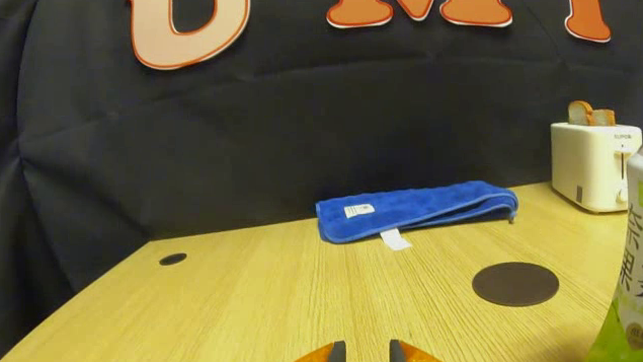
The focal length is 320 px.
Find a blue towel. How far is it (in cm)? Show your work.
Position in the image: (435, 206)
Edge pixels: (319, 223), (514, 194)
Size in the image = sqrt((514 - 319)**2 + (223 - 194)**2) = 197 px
Actual size ~ 34.6 cm
Depth = focal length * actual size / size in the image = 320 * 34.6 / 197 = 56.2 cm
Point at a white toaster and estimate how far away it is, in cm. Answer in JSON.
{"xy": [592, 150], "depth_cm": 40.3}
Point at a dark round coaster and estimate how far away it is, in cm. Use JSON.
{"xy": [511, 284], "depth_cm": 31.7}
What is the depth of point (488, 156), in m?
0.598
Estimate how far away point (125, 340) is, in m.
0.274
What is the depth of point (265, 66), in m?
0.522
